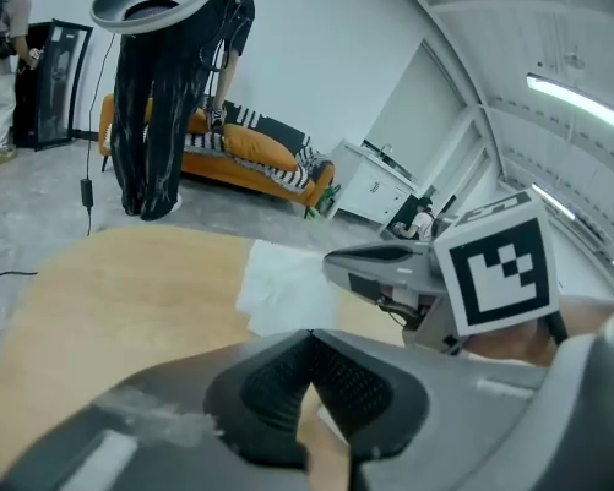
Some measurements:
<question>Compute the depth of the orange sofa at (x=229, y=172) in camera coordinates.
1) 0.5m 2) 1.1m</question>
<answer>2)</answer>
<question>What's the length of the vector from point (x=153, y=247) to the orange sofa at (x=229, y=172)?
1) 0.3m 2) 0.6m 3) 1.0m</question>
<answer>3)</answer>
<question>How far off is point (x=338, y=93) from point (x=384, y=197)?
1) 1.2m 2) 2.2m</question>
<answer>1)</answer>
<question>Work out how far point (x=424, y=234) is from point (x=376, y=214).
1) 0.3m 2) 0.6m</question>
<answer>2)</answer>
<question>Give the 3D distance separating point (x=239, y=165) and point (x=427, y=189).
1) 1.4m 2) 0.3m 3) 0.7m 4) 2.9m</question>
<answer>4)</answer>
